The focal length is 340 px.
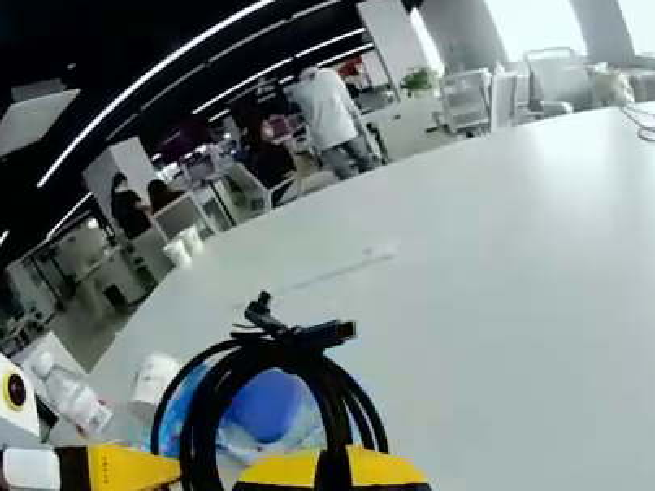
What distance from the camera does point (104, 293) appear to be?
13.078 ft

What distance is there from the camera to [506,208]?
1.610ft

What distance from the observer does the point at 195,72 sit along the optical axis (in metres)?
4.656

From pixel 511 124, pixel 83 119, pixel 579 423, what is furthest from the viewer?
pixel 83 119

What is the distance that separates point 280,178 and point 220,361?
2.786 meters

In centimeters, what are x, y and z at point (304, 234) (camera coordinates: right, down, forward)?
(-5.1, -2.4, 77.5)

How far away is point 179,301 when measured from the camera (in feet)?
2.496

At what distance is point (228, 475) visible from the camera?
258 millimetres

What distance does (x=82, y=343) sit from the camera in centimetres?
352.2

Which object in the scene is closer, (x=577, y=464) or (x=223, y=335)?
(x=577, y=464)

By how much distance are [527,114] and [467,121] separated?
109.9 cm

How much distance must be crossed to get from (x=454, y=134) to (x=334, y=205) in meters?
2.496

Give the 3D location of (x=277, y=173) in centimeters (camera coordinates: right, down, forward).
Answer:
(-42.4, -62.4, 286.8)

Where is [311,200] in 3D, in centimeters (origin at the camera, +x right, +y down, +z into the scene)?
(-4.8, -13.5, 102.8)

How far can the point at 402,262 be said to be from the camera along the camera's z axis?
1.578ft

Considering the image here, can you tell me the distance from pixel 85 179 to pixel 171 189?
306.2cm

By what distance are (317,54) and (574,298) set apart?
597.1cm

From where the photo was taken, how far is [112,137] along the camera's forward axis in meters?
4.762

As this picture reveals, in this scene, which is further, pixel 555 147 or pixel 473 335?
pixel 555 147

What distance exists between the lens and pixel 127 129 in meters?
4.853

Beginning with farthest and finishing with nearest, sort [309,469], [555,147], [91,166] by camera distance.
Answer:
[91,166]
[555,147]
[309,469]

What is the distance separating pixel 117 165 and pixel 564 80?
5642 mm

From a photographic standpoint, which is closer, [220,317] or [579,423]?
[579,423]
